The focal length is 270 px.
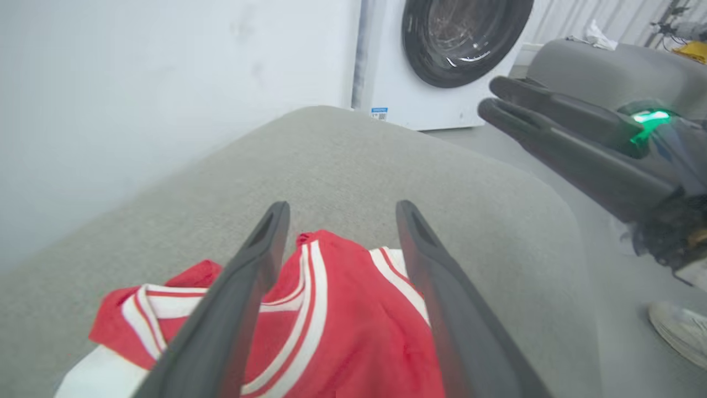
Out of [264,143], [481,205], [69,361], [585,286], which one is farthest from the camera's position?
[264,143]

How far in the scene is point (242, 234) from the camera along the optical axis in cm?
26.6

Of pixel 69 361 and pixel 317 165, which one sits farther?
pixel 317 165

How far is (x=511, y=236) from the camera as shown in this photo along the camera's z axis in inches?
12.81

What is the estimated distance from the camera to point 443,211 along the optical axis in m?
0.337

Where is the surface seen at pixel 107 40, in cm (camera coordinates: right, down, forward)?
(-33.1, -20.3, 34.9)

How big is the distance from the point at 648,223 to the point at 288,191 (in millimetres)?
297

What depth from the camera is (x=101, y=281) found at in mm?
213

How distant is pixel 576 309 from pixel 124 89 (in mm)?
642

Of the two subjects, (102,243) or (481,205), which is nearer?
(102,243)

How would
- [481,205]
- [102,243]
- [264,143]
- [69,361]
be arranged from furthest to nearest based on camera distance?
[264,143] → [481,205] → [102,243] → [69,361]

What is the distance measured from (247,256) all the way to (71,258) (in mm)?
270

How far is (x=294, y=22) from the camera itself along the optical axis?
0.588 metres

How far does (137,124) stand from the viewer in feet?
1.390

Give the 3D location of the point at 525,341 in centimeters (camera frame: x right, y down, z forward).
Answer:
(15.3, 13.3, 22.9)

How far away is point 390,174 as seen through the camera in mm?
380

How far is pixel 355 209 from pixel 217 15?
42.8 centimetres

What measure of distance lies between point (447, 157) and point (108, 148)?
537mm

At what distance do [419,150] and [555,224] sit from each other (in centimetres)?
22.0

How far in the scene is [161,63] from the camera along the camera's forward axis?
1.368 feet

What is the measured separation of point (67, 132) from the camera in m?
0.351

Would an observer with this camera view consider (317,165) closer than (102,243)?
No

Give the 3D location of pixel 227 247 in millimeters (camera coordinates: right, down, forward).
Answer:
(-115, 54, 250)
